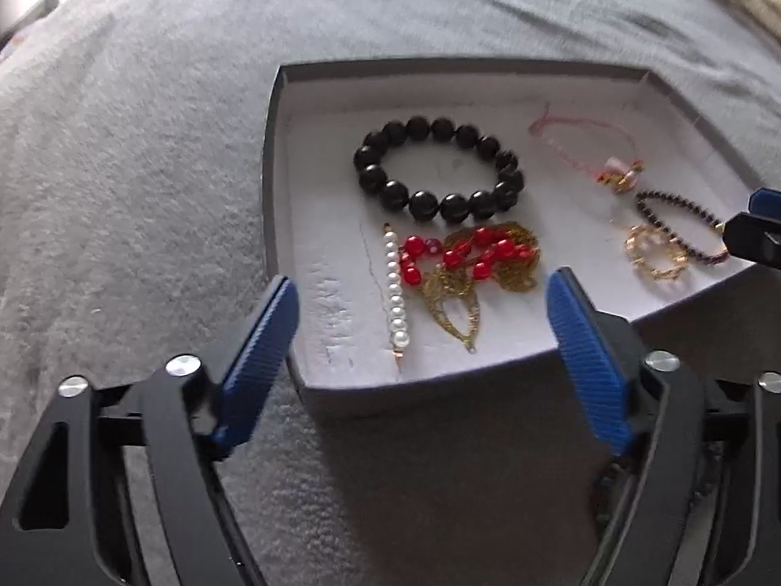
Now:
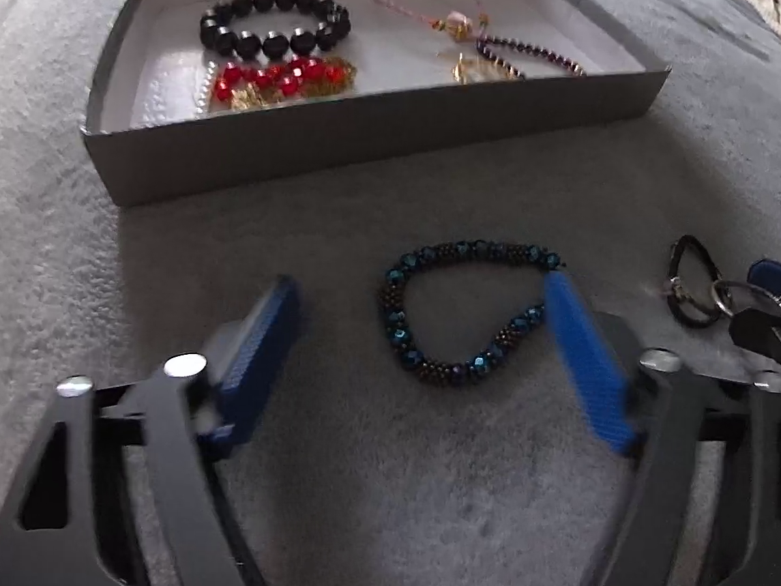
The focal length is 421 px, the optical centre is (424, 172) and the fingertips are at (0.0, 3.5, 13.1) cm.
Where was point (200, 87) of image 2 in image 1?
[378, 260]
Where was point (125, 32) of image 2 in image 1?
[272, 171]
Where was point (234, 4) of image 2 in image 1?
[387, 132]
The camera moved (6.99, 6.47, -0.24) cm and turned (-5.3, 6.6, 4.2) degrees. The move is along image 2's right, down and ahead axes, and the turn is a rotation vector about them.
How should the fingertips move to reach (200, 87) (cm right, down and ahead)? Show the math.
Match in image 1: (378, 260)
Lens distortion: too large to triangulate
Depth by eye ~ 18.2 cm
Right of the camera ~ -11.0 cm
Down from the camera ~ -4.2 cm
Offset = (right, down, depth) - fingertips = (-11.0, -4.2, 18.2) - (0.0, 3.5, 13.1) = (-11.0, -7.7, 5.1) cm
Is that point where the fingertips would close? no
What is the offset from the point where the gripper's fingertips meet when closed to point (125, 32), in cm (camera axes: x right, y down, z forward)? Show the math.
Match in image 1: (272, 171)
Lens distortion: too large to triangulate
Depth by eye ~ 17.1 cm
Right of the camera ~ -15.8 cm
Down from the camera ~ -7.4 cm
Offset = (right, down, depth) - fingertips = (-15.8, -7.4, 17.1) - (0.0, 3.5, 13.1) = (-15.8, -10.9, 4.0) cm
Is that point where the fingertips would close? no
